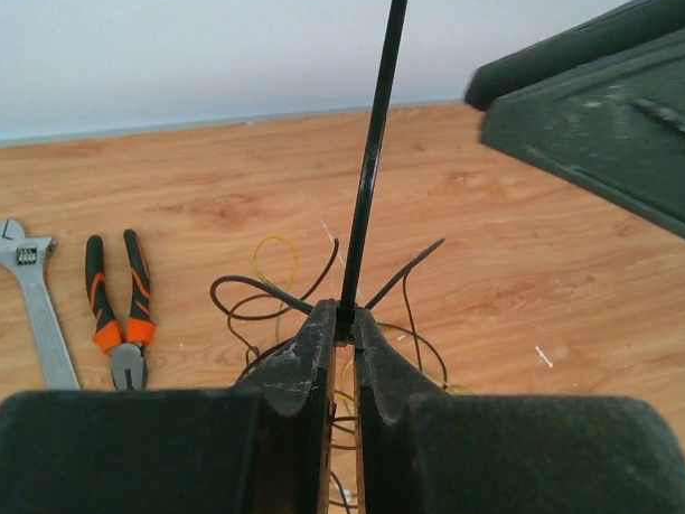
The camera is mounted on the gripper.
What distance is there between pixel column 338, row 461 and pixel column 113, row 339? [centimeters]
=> about 37.8 cm
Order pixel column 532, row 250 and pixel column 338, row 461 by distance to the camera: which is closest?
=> pixel column 338, row 461
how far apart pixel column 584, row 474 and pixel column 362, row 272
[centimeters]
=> about 46.9 cm
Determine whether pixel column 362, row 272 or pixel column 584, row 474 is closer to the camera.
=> pixel column 584, row 474
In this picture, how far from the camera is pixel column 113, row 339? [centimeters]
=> about 40.6 cm
